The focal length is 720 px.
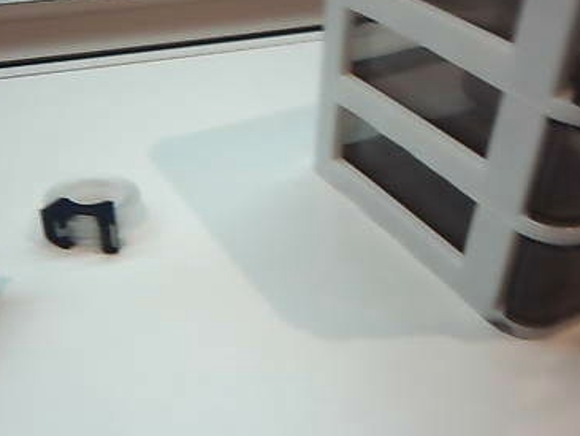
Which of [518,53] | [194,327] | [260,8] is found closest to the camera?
[518,53]

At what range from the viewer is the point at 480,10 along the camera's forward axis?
0.933 feet

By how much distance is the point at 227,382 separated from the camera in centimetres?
28.2

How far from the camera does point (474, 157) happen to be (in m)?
0.304

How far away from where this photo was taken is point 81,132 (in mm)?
437

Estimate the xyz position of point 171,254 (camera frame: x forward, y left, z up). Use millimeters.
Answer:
(344, 57, -18)

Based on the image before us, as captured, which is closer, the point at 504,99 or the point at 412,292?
the point at 504,99

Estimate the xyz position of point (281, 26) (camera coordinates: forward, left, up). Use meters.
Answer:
(0.599, 0.007, 0.160)

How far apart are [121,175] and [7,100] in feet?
0.415

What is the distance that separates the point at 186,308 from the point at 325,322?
61mm

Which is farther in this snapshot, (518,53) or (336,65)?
(336,65)

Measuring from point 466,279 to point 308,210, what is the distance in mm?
94

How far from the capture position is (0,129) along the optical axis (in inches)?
17.14

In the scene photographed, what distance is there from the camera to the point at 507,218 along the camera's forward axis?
293mm

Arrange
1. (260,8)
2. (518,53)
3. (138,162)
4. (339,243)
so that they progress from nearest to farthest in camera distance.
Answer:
1. (518,53)
2. (339,243)
3. (138,162)
4. (260,8)

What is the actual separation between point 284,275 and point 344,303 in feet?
0.105

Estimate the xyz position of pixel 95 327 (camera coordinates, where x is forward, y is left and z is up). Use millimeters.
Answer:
(301, 83, -47)

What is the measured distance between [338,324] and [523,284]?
0.250ft

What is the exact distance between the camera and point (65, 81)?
49.5cm

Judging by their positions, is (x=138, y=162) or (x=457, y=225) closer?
(x=457, y=225)

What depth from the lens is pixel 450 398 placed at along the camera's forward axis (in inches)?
11.17

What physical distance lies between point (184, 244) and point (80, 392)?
0.100 metres

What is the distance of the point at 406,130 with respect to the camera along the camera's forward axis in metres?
0.337
